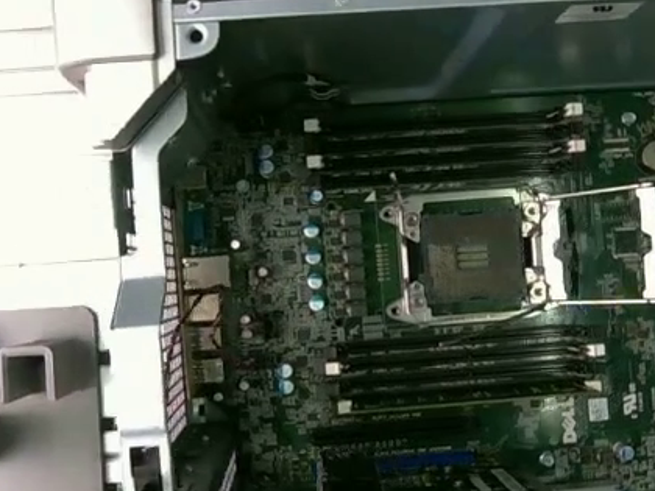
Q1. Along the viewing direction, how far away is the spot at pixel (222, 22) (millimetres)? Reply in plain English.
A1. The spot at pixel (222, 22) lies at roughly 210 millimetres from the camera.

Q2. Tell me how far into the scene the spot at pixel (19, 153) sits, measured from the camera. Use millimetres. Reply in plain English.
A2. In camera coordinates, the spot at pixel (19, 153) has a depth of 370 millimetres.

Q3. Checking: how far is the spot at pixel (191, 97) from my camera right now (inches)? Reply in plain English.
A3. The range from the camera to the spot at pixel (191, 97) is 9.0 inches.

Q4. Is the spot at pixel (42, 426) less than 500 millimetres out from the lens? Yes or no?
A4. Yes.

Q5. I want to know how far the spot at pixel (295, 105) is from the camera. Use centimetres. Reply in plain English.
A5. In this image, the depth of the spot at pixel (295, 105) is roughly 34.4 centimetres.

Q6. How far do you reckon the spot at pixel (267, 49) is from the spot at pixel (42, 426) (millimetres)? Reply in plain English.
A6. Taking depth into account, the spot at pixel (267, 49) and the spot at pixel (42, 426) are 260 millimetres apart.

